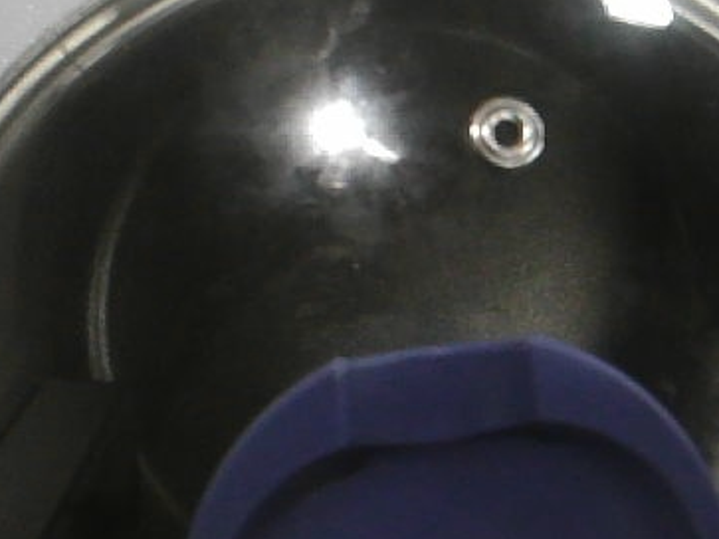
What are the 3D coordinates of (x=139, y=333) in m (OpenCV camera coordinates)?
(-0.052, 0.015, 0.236)

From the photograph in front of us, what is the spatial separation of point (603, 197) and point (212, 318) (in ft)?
0.320

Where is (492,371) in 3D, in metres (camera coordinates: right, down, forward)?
(0.014, 0.011, 0.104)

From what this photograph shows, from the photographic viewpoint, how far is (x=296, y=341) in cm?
23.7

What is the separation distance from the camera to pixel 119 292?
234 millimetres

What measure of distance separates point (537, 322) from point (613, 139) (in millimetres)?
48

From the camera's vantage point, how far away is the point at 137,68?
0.495 ft

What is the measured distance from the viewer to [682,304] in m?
0.222

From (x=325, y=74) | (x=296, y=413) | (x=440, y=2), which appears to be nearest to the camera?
(x=296, y=413)

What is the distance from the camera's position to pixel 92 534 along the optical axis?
3.81 inches

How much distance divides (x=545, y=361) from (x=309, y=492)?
1.13 inches

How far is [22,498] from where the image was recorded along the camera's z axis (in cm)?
9.0

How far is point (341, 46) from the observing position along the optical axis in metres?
0.220

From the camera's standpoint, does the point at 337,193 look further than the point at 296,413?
Yes

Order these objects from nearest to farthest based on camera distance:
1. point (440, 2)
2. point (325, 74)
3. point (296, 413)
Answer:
point (296, 413), point (440, 2), point (325, 74)

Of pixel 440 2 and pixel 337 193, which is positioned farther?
pixel 337 193

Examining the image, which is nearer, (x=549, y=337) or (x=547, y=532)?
(x=547, y=532)

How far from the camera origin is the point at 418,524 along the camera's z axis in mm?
107

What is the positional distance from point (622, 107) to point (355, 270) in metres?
0.073

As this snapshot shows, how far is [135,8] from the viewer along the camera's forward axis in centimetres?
14.3

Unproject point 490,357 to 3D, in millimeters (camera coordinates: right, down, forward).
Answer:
(14, 10, 105)

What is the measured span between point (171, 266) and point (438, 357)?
139 mm

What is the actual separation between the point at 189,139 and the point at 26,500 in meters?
0.144
